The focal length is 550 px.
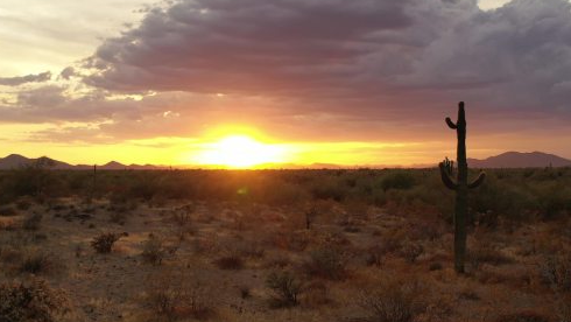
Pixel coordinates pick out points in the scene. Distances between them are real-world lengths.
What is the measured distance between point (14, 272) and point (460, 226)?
42.9ft

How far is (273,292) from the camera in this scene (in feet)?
46.4

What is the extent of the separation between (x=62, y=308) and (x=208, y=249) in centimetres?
806

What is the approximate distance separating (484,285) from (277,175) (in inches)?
1968

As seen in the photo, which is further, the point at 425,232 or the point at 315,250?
the point at 425,232

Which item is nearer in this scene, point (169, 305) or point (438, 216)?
point (169, 305)

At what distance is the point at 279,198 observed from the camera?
37.6 m

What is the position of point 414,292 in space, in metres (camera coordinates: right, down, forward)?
(2.81, 2.88, 12.21)

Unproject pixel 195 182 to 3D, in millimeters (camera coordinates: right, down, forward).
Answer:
(-6924, 1660, 41686)

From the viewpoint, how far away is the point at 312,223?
28.1 m

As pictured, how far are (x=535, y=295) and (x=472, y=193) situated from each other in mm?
16111

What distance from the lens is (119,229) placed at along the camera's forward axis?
2464cm

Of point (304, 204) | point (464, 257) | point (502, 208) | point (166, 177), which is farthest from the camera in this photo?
point (166, 177)

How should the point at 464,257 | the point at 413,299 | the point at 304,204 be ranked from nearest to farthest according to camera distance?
the point at 413,299 → the point at 464,257 → the point at 304,204

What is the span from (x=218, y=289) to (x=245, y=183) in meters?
31.1

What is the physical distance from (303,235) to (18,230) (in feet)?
39.1

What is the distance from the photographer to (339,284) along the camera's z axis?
15019 millimetres

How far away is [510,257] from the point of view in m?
19.2

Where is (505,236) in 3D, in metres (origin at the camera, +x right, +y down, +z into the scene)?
(9.27, 3.20, 24.01)

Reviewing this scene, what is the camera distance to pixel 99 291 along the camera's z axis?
13.8m

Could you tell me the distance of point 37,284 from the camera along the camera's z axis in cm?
1089

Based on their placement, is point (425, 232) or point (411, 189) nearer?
point (425, 232)

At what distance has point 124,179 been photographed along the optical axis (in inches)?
2072
